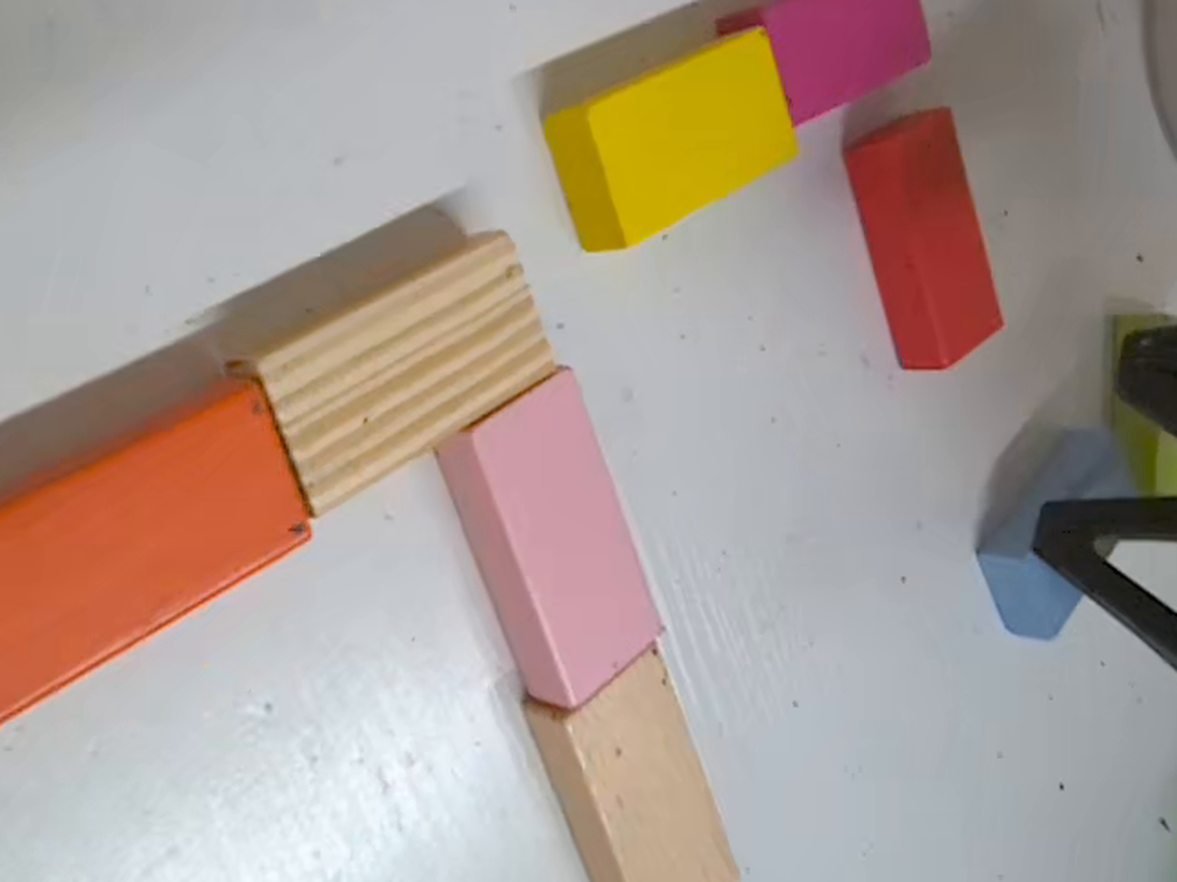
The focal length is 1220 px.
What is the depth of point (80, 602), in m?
0.192
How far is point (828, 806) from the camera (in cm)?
31.1
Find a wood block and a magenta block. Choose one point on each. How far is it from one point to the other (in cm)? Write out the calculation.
Wood block: at (77, 566), depth ≈ 19.1 cm
Magenta block: at (852, 35), depth ≈ 30.1 cm
Gap across the image ≈ 18.7 cm
Depth gap = 30.1 - 19.1 = 11.0 cm
Total distance = √(gap across the image² + depth gap²) = √(18.7² + 11.0²) = 21.7 cm
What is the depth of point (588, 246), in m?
0.266
